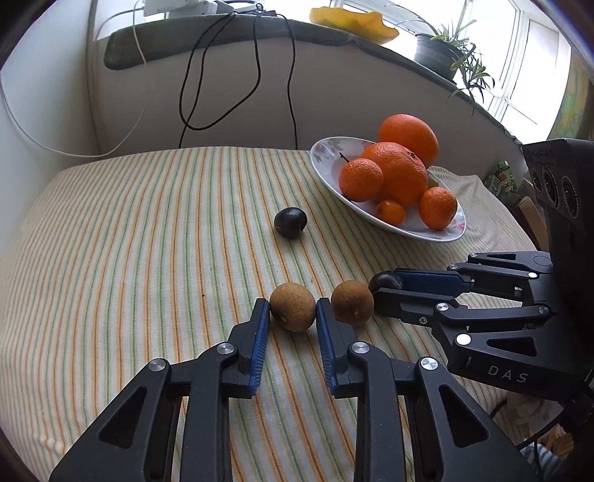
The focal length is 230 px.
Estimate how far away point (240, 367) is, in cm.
7.2
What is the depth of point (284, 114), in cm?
36.3
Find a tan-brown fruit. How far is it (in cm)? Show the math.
Position in the image: (291, 300)
Edge pixels: (291, 331), (293, 282)
Span in pixels = sqrt((293 - 291)^2 + (331 - 282)^2) = 49 px
Physical span ≈ 2.6 cm
Distance from the camera = focal length * physical span / span in pixels = 230 * 2.6 / 49 = 12.2 cm
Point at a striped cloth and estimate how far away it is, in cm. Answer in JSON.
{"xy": [139, 258], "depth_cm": 13.4}
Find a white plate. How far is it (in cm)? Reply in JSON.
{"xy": [325, 154], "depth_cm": 22.2}
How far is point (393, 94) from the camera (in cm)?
36.3
